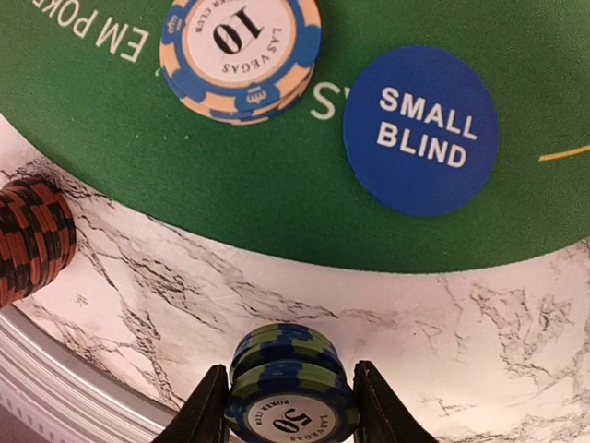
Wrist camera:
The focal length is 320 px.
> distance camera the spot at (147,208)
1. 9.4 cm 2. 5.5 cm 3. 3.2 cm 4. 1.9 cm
1
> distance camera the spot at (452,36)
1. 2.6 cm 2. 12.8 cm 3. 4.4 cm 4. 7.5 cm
4
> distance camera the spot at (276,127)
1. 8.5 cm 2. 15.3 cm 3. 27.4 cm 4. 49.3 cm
1
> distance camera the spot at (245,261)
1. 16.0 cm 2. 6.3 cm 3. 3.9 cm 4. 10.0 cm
4
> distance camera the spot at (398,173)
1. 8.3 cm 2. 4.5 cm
1
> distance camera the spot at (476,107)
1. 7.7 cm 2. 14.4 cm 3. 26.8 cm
1
